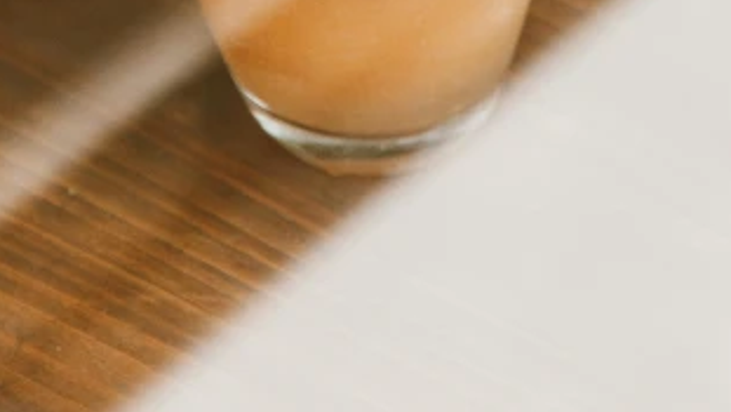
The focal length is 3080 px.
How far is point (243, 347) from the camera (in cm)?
61.7
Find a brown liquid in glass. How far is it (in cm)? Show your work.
Location: (372, 29)
Edge pixels: (217, 38), (522, 20)
Size in the image = √((522 - 217)² + (38 - 20)²) = 306 px
Physical size ≈ 6.3 cm
Distance = focal length · physical size / size in the image = 3080 · 6.3 / 306 = 63.4 cm
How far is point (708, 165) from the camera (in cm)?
64.7
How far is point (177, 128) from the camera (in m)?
0.66
